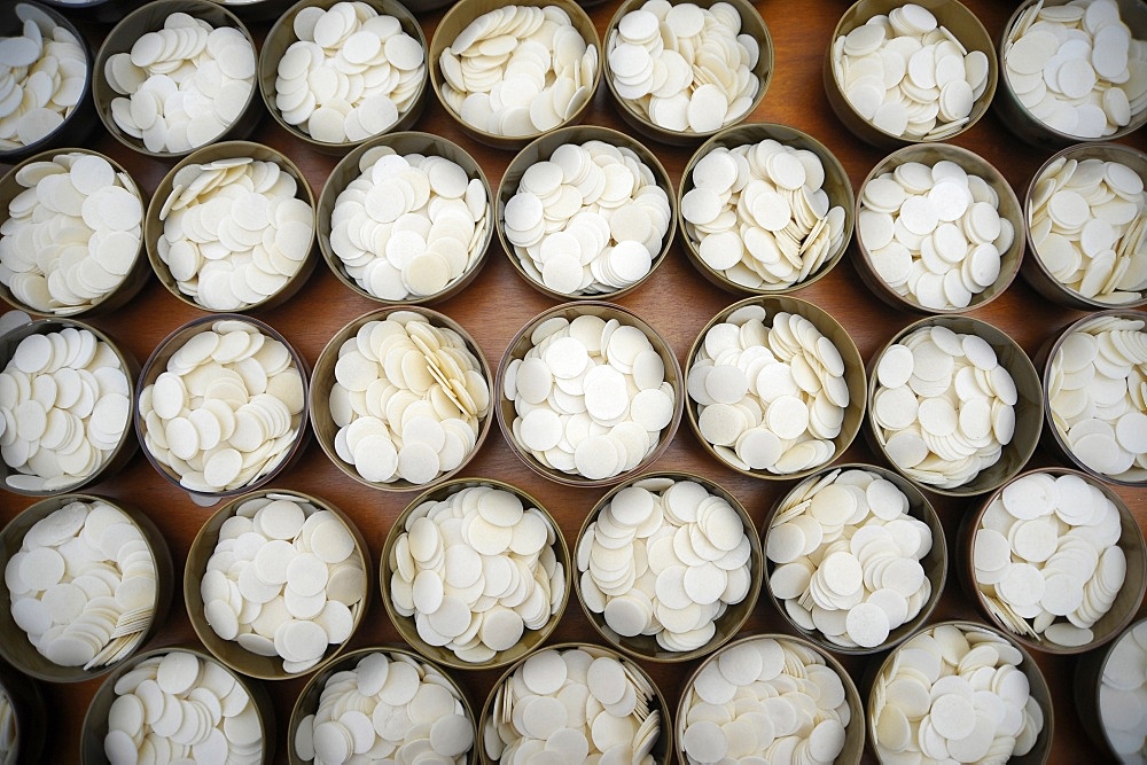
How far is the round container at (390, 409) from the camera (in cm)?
61.8
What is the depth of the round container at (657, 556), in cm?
61.0
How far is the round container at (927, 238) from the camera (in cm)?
63.4
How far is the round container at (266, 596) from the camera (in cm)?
61.1
